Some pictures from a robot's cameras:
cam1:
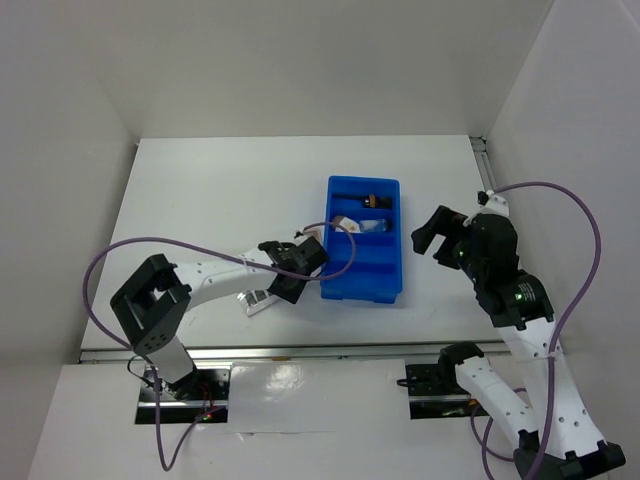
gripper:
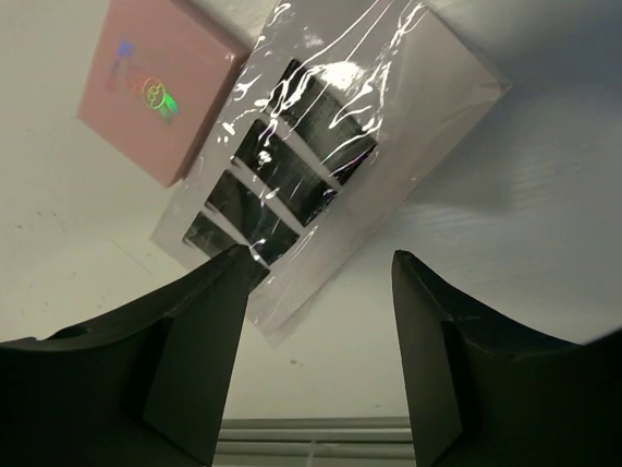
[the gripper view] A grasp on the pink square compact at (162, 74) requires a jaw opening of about 5.7 centimeters.
